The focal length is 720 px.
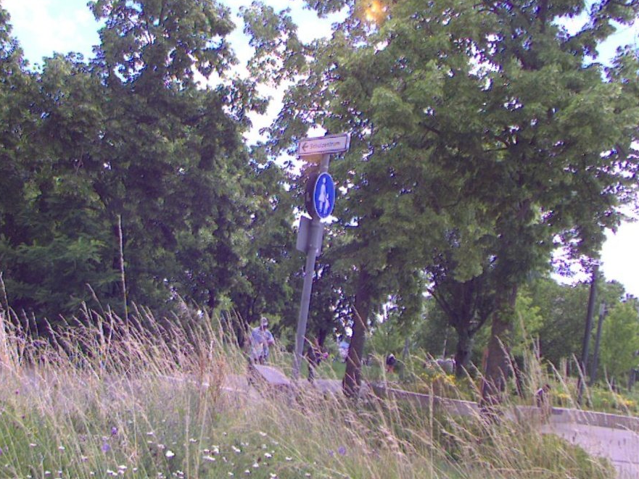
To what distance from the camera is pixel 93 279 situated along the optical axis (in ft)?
52.9

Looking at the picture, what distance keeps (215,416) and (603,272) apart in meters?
25.0

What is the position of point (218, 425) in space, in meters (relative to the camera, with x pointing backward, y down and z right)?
(-5.11, 1.31, -0.74)

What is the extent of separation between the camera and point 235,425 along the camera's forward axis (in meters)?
5.03

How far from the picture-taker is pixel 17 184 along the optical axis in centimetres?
1681

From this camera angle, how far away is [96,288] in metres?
15.9

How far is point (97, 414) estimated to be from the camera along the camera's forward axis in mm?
5541

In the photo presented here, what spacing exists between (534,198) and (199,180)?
8.58 m

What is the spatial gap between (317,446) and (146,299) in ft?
44.8

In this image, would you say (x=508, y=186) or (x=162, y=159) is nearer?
(x=508, y=186)

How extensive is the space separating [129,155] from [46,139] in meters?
4.37

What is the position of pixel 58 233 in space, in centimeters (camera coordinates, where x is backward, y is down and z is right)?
(-1695, -18, -642)

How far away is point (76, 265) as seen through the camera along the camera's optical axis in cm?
1577

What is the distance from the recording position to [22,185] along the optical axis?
16.9 meters

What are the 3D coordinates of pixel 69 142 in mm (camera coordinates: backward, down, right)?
(-17448, -2357, -6234)

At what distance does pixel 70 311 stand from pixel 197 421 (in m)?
11.9

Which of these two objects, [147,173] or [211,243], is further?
[211,243]

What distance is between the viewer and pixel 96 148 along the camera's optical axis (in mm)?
17244

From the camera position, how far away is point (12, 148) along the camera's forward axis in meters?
17.1

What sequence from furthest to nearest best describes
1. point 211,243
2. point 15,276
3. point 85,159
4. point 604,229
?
point 211,243, point 85,159, point 15,276, point 604,229

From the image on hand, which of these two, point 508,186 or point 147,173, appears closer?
point 508,186

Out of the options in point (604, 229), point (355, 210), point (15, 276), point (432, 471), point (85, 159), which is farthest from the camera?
point (85, 159)

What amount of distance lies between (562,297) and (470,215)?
67290 mm
